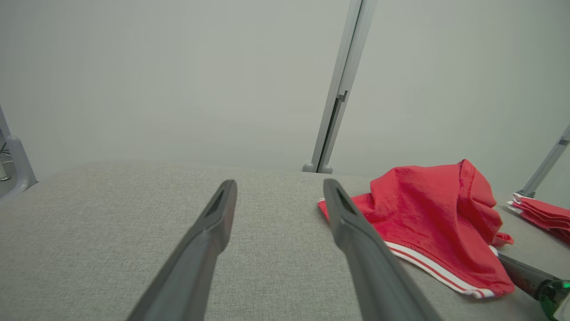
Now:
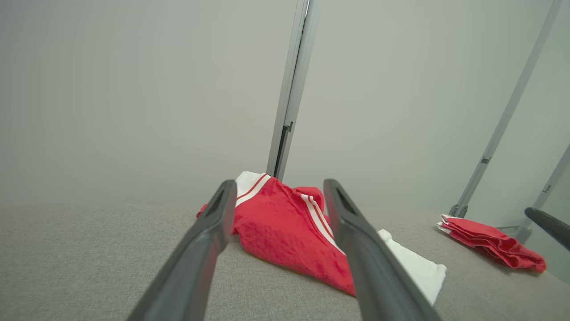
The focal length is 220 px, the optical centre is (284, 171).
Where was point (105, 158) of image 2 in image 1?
[170, 124]
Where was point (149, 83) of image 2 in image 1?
[209, 51]
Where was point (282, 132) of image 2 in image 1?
[335, 102]
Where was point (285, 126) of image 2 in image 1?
[338, 96]
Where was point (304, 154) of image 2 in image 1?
[357, 126]
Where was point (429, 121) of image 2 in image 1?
[503, 92]
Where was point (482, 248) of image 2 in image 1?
[559, 230]
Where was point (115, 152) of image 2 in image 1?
[179, 119]
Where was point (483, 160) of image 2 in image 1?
[562, 141]
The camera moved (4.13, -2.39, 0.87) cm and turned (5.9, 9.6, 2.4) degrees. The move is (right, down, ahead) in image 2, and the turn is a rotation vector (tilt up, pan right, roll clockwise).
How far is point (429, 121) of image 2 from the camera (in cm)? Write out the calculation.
Match in image 1: (503, 92)
Lens distortion: too large to triangulate
Estimated depth ≈ 84.5 cm
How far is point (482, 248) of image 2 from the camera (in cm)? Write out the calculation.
Match in image 1: (559, 230)
Lens distortion: too large to triangulate
Estimated depth ≈ 42.1 cm
